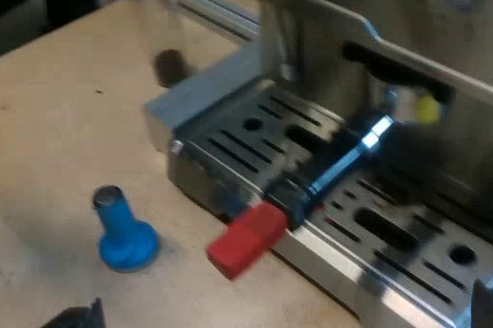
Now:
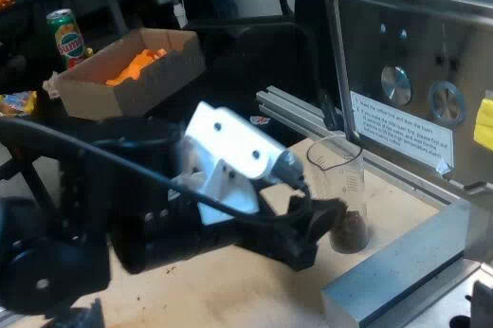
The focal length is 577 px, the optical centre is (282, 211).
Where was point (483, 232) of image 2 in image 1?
[270, 52]
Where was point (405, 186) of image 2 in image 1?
[221, 32]
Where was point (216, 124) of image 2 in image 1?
out of view
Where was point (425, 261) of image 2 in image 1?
[228, 82]
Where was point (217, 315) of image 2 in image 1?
[50, 144]
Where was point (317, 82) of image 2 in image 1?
out of view
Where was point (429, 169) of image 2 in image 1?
out of view
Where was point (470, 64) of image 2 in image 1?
out of view
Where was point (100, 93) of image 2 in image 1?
out of view
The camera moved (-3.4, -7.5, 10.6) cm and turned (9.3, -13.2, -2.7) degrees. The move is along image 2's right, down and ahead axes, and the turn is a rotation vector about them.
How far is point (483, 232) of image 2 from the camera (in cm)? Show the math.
Same point in image 1: (270, 52)
Lens distortion: small
Without the rotation = (270, 52) rotated by (-9.3, 13.2, 2.7) degrees = (409, 150)
Shift in y = 150 - 232 = -82 px
Pixels from centre = 150 - 211 = -61 px
Depth = (focal length × move down - pixels from centre × move ahead) / shift = (577 × (-7.5) - (-61) × 10.6) / (-82) = (-4327.5 - (-646.6)) / (-82) = -3680.9 / (-82) = 44.9 cm
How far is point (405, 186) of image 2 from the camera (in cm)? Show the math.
Same point in image 1: (221, 32)
Lens distortion: small
Without the rotation = (221, 32) rotated by (-9.3, 13.2, 2.7) degrees = (361, 131)
Shift in y = 131 - 186 = -55 px
Pixels from centre = 131 - 211 = -80 px
Depth = (focal length × move down - pixels from centre × move ahead) / shift = (577 × (-7.5) - (-80) × 10.6) / (-55) = (-4327.5 - (-848)) / (-55) = -3479.5 / (-55) = 63.3 cm
